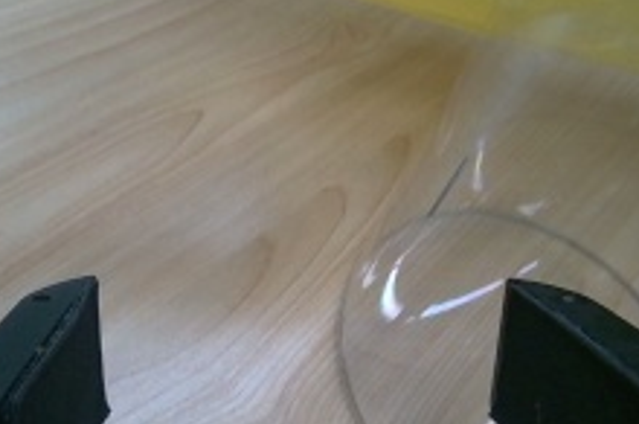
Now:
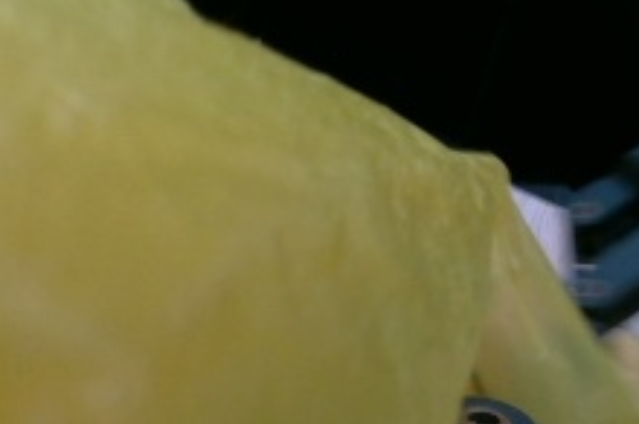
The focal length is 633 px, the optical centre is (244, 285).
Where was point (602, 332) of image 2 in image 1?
moved
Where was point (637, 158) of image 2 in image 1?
moved
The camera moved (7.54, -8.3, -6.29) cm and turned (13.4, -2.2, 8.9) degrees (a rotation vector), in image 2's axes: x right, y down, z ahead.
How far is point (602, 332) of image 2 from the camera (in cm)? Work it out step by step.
Same point in image 1: it moved, so can't triangulate
Depth: about 14.9 cm
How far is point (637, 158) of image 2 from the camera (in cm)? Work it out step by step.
Same point in image 1: it moved, so can't triangulate
Depth: about 15.5 cm
